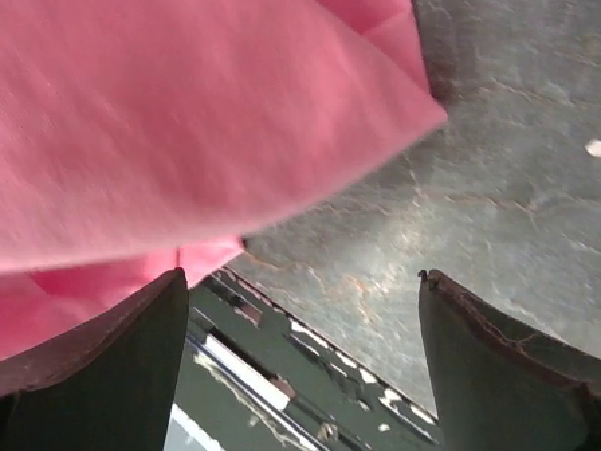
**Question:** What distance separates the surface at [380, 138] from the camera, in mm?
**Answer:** 215

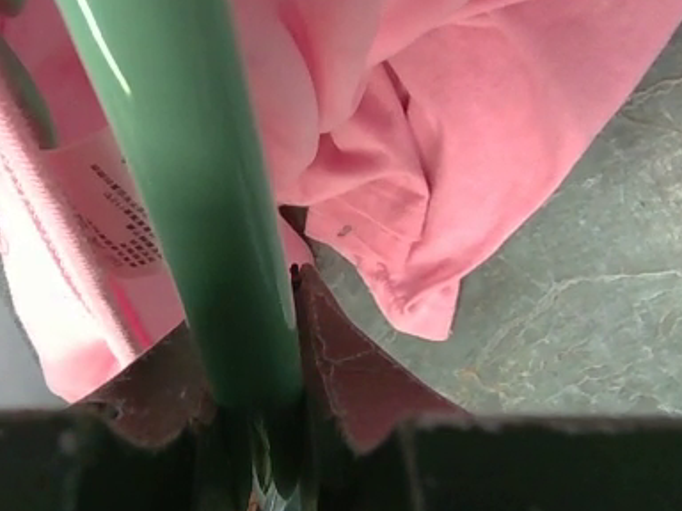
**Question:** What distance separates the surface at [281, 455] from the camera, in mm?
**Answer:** 103

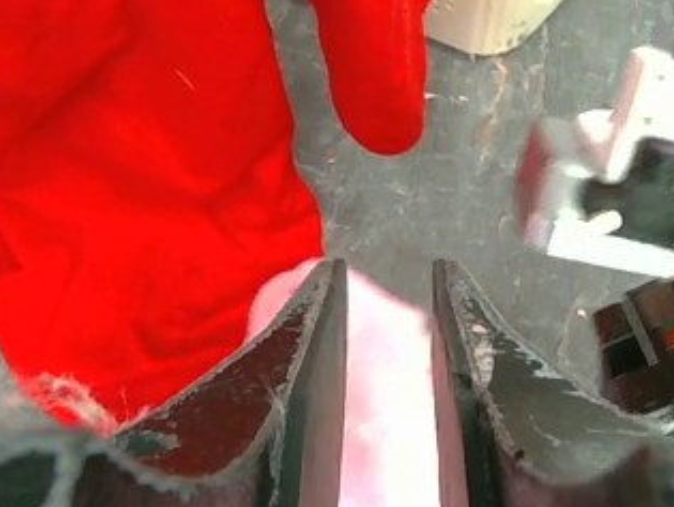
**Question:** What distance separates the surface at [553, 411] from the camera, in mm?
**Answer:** 82

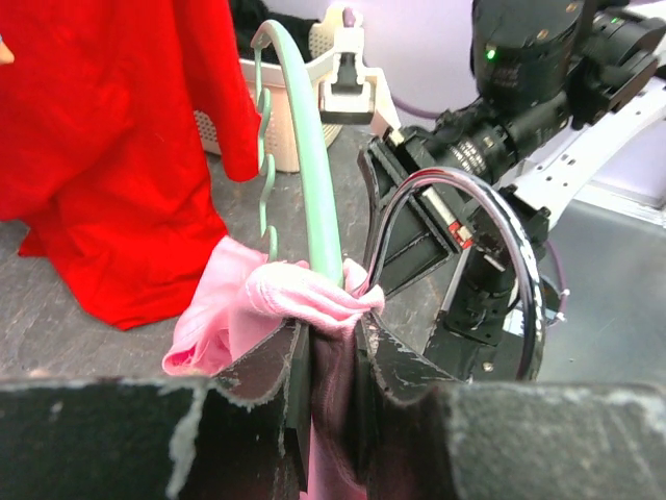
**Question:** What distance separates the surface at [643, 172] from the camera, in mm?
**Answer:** 681

